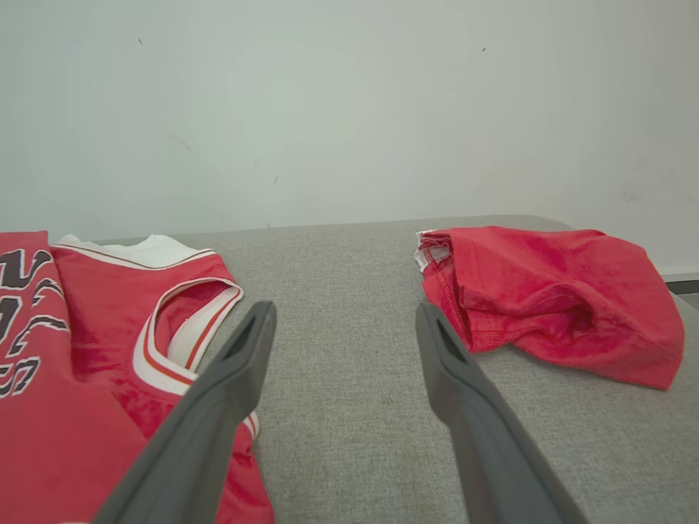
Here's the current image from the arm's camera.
Pixel (x=510, y=295) sits 240 mm from the camera.
The estimated depth of pixel (x=287, y=181) from the camera is 714 mm.
Depth comparison of pixel (x=128, y=60) and pixel (x=633, y=485): the farther is pixel (x=128, y=60).
Comparing how far pixel (x=108, y=68) and pixel (x=384, y=274) are from the camera, the farther is pixel (x=108, y=68).
